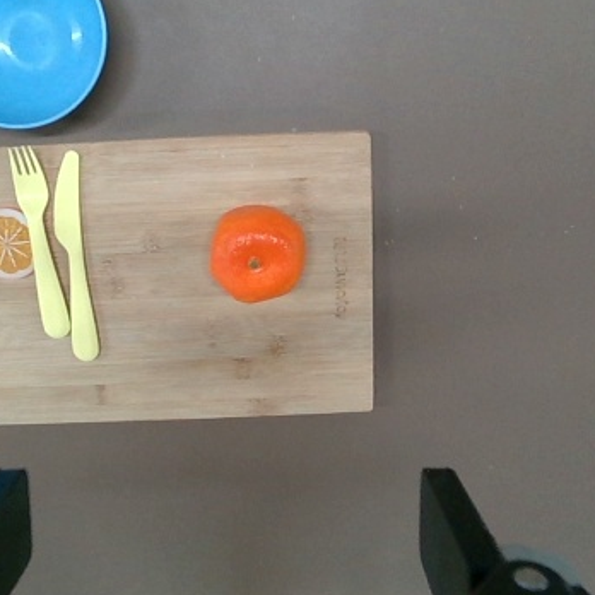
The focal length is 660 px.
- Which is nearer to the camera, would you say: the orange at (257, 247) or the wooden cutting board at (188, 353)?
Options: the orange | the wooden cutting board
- the orange
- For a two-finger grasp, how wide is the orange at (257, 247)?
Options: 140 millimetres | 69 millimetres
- 69 millimetres
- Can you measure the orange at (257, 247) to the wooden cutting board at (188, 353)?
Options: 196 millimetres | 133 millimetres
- 133 millimetres
